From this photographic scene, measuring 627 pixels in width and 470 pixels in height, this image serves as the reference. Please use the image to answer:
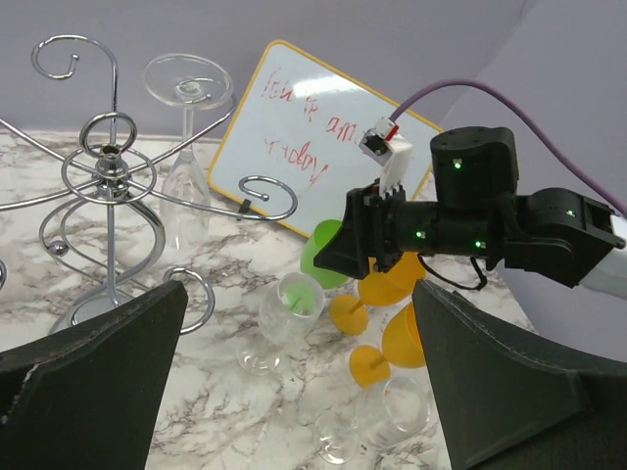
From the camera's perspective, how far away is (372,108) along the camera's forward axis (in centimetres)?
65.9

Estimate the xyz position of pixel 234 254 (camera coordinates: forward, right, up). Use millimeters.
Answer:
(644, -138, -24)

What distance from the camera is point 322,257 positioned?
1.536 feet

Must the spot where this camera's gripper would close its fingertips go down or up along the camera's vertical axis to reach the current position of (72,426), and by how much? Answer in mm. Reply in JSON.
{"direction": "down", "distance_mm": 21}

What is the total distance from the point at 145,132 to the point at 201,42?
0.687 feet

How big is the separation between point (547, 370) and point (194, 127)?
78.8 centimetres

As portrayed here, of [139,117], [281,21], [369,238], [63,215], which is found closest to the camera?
[369,238]

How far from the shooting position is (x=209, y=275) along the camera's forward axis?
601 millimetres

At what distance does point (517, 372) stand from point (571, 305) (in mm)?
899

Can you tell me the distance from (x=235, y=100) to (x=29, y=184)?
366 millimetres

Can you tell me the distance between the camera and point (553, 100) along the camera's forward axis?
81.2 centimetres

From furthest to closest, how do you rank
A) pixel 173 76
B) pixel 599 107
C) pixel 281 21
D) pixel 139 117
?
1. pixel 599 107
2. pixel 139 117
3. pixel 281 21
4. pixel 173 76

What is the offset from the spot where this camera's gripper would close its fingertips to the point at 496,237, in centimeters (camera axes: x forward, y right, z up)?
(21.0, 17.6, 2.1)

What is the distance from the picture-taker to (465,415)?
9.9 centimetres

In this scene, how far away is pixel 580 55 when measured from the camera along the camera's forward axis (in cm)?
75.9

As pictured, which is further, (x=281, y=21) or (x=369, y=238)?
(x=281, y=21)

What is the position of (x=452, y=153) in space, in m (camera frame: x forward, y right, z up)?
(0.332, 0.117, 0.075)

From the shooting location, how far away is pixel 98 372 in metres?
0.090

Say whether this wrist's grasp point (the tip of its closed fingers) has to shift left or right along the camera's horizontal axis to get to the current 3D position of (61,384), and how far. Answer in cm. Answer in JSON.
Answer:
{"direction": "left", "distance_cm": 4.5}

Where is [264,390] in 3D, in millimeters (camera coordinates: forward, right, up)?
(532, -73, -209)

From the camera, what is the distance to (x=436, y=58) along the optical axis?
842 mm

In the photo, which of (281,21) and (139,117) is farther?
(139,117)

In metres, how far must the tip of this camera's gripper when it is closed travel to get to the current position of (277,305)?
0.279

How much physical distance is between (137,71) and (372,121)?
399mm

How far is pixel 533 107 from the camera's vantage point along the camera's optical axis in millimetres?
846

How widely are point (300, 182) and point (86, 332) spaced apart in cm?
60.2

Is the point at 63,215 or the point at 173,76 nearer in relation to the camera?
the point at 173,76
